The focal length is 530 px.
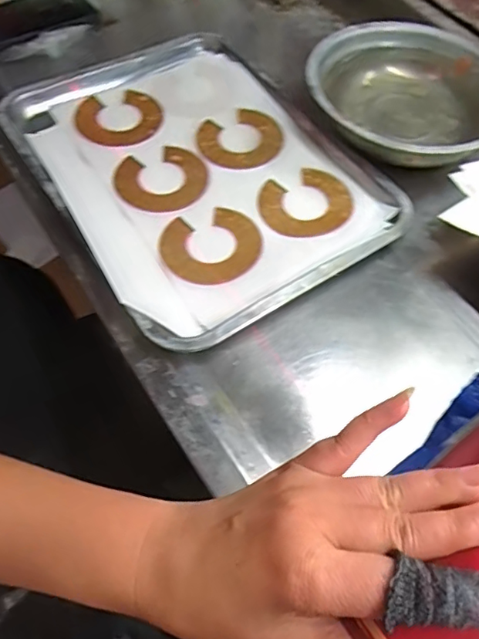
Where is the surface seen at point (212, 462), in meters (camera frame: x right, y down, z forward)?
(-0.016, 0.094, 0.353)

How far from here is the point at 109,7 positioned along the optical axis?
68.1 centimetres

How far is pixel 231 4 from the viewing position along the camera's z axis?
0.688m

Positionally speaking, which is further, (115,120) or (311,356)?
(115,120)

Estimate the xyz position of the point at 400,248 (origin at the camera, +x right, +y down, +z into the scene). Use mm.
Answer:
(143, -62, 449)

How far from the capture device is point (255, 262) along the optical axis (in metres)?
0.438

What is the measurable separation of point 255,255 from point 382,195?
5.14 inches

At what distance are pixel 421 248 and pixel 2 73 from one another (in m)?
0.534

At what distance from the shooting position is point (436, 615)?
199 mm

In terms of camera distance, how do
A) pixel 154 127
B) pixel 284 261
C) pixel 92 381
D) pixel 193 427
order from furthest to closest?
pixel 92 381 → pixel 154 127 → pixel 284 261 → pixel 193 427

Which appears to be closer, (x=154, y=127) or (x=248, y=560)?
(x=248, y=560)

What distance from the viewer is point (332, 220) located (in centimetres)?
45.7

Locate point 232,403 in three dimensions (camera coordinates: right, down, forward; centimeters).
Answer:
(-0.3, 6.0, 38.1)

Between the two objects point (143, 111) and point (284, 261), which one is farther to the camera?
point (143, 111)

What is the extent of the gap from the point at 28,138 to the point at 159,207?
15.4 cm

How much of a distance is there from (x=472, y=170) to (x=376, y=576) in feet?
1.106

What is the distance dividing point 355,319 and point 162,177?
22.5 cm

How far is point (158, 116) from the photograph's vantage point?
1.773ft

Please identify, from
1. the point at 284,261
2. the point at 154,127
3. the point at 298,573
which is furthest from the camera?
the point at 154,127

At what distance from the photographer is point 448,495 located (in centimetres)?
22.5

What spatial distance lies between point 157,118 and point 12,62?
219mm

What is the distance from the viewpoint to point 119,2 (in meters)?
0.695

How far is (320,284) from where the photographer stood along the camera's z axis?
0.412 meters
